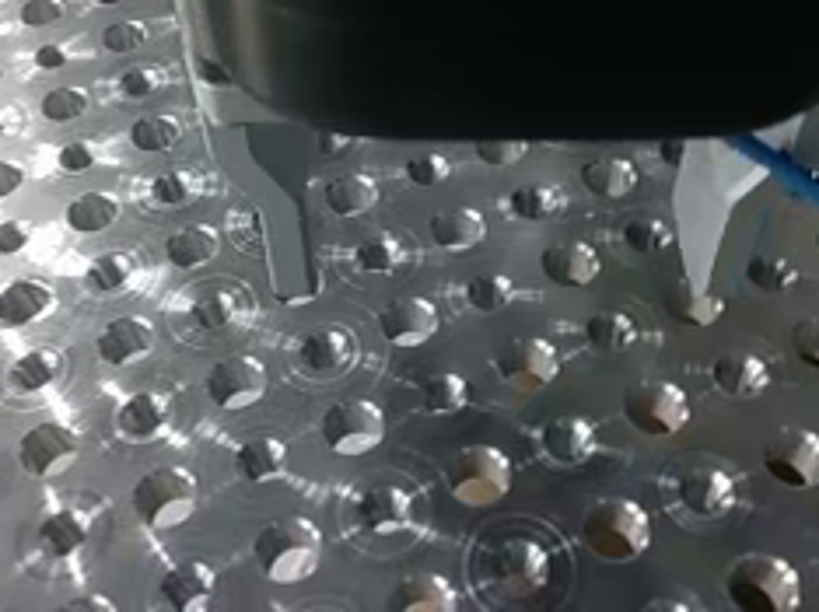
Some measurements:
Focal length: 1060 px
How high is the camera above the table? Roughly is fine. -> 6 inches
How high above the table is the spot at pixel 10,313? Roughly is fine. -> 0 inches
